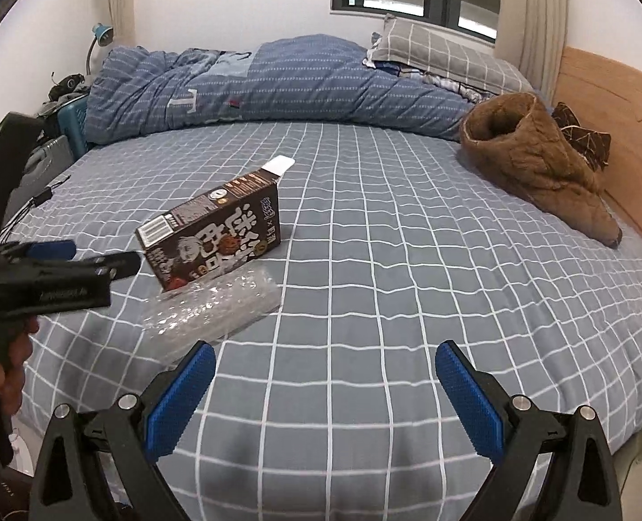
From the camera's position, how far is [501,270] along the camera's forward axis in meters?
0.316

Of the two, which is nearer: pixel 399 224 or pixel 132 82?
pixel 399 224

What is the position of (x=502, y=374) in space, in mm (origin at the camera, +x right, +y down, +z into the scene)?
(178, 111, 208)

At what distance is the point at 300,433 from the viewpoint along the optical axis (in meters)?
0.172

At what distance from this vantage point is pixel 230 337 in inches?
9.54

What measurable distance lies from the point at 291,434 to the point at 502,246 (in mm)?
377

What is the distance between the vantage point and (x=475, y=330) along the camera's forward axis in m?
0.252

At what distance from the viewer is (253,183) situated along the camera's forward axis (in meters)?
0.270

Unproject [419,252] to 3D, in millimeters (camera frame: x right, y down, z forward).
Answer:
(127, -11, 338)

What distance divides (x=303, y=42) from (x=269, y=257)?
2.788ft

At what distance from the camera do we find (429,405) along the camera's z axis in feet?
0.638

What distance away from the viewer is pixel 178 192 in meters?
0.455

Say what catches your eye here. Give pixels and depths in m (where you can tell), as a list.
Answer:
- box (215, 238): 0.253 m
- clear plastic wrap (215, 311)

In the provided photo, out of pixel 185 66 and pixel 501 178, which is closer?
pixel 501 178

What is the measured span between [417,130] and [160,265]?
0.838 m

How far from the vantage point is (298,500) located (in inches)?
5.47

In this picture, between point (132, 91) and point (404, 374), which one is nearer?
point (404, 374)

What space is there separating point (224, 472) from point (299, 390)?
0.302 feet
